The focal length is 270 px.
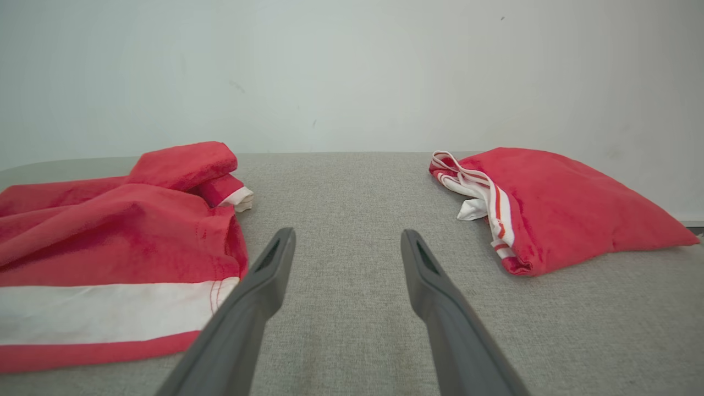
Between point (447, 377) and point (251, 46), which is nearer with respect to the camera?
point (447, 377)

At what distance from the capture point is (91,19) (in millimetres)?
513

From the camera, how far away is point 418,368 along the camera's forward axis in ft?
0.509

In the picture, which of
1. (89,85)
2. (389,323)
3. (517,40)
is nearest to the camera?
(389,323)

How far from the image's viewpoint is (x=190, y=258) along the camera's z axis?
0.612 ft

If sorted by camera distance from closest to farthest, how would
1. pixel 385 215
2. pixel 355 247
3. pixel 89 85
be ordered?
1. pixel 355 247
2. pixel 385 215
3. pixel 89 85

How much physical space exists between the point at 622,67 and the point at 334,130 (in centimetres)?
61.9

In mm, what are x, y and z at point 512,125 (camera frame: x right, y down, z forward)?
(367, -162, 602)

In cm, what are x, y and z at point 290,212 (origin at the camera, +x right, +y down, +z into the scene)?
(-5.7, 1.5, 26.7)

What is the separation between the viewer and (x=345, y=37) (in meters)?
0.524

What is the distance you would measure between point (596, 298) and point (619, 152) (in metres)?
0.672

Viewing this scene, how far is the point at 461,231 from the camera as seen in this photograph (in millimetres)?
243

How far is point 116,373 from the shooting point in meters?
0.151

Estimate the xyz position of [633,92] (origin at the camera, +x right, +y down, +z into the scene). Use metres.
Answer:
(0.617, -0.229, 0.555)

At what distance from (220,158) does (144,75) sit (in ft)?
1.719

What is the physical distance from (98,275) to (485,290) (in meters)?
0.265

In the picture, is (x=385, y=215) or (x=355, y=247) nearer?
(x=355, y=247)

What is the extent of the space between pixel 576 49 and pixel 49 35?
1.084 metres

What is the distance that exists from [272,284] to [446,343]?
0.164ft

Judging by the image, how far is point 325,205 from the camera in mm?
276

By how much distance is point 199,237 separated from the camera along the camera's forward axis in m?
0.179

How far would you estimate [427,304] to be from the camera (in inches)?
3.26

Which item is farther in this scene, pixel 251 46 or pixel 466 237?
pixel 251 46
